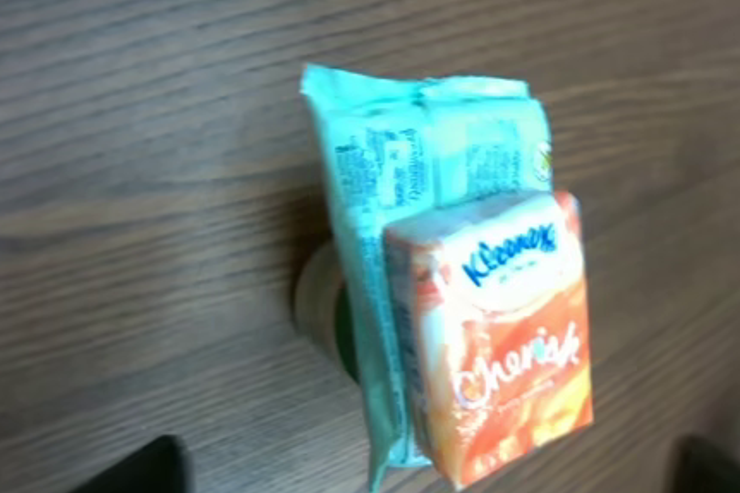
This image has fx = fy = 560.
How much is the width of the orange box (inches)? 2.2 inches.
